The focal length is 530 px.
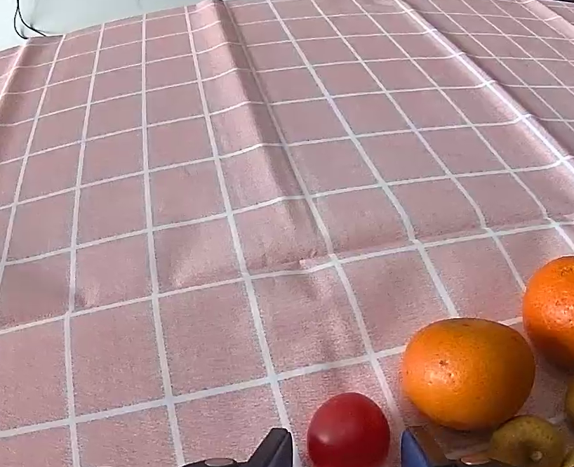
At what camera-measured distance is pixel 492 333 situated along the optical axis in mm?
154

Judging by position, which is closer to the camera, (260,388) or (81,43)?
(260,388)

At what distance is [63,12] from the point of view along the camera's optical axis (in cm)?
138.8

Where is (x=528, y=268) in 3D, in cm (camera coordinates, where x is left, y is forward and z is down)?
(-10.9, 22.0, 1.4)

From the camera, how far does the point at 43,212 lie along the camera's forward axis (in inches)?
10.04

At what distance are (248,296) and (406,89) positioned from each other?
19.7 centimetres

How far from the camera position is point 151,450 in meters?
0.164

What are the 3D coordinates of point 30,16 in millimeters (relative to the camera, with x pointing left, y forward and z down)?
(782, 1358, -678)

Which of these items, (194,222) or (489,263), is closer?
(489,263)

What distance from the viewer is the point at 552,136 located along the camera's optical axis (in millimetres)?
290

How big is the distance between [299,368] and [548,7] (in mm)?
516

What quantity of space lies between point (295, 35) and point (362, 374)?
0.297 m

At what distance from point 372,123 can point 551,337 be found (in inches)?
6.83

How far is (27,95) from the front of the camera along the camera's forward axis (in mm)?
351

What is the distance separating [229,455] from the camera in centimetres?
16.3

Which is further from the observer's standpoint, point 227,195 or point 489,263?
point 227,195

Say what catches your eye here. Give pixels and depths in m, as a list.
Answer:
- red tomato (348, 438): 0.146 m
- tabletop (204, 163): 0.276 m

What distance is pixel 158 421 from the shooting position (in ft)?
0.565
